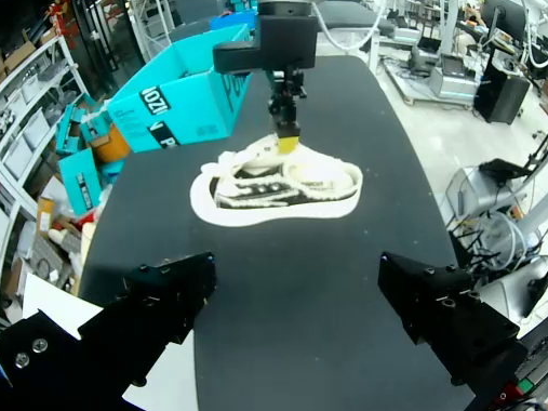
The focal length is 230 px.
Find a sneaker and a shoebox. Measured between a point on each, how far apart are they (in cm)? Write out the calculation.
Sneaker: pixel (257, 184), depth ≈ 32.7 cm
Shoebox: pixel (175, 103), depth ≈ 38.9 cm
Difference in the image plane ≈ 24.0 cm
Depth difference = 38.9 − 32.7 = 6.2 cm
Total distance = √(difference in the image plane² + depth difference²) = √(24.0² + 6.2²) = 24.8 cm
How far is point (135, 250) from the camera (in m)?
0.319
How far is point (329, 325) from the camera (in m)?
0.238
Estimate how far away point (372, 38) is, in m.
1.153
